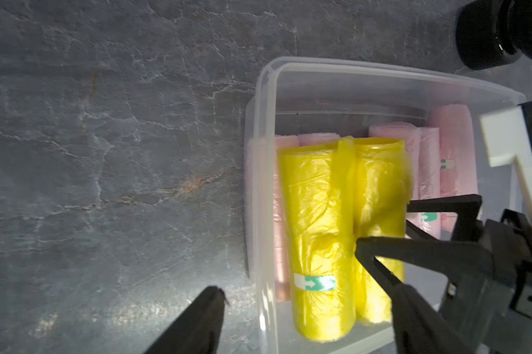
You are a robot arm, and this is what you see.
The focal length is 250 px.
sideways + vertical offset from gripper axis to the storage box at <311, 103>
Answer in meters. The gripper should go 0.009 meters right and 0.021 meters up.
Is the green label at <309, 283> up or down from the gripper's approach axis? In the end effector's frame, the vertical direction toward the green label at <309, 283> is down.
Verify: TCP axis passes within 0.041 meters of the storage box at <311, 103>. yes
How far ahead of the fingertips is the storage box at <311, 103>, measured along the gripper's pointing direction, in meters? Still 0.189 meters.
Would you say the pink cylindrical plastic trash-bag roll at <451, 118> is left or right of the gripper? Pretty sure it's right.
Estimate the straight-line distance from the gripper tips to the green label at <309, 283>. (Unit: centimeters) Around 7.6 centimeters to the green label at <309, 283>.
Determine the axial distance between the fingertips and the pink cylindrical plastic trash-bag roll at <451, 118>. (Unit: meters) 0.220 meters or so.
